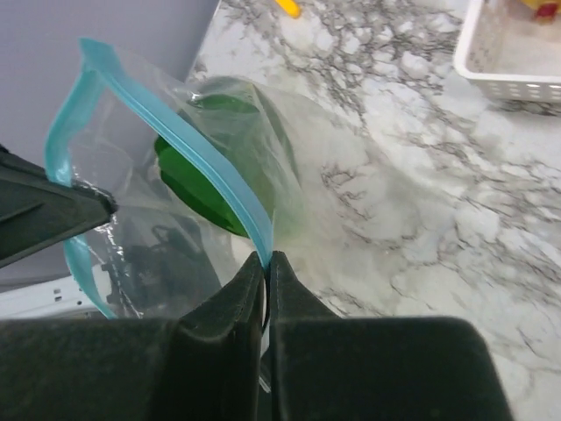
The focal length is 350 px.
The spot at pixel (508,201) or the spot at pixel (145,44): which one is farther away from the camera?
Farther: the spot at pixel (145,44)
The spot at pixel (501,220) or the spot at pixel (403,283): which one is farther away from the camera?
Farther: the spot at pixel (403,283)
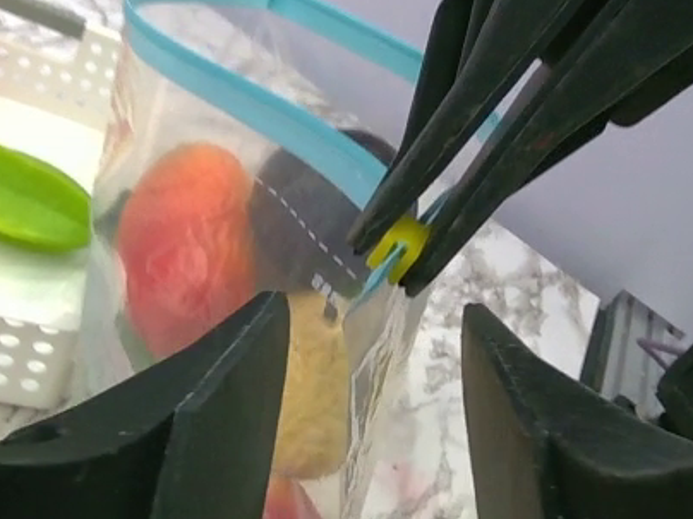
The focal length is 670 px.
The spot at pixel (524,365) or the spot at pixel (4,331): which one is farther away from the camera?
Farther: the spot at pixel (4,331)
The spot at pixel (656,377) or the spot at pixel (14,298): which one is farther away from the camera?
Farther: the spot at pixel (656,377)
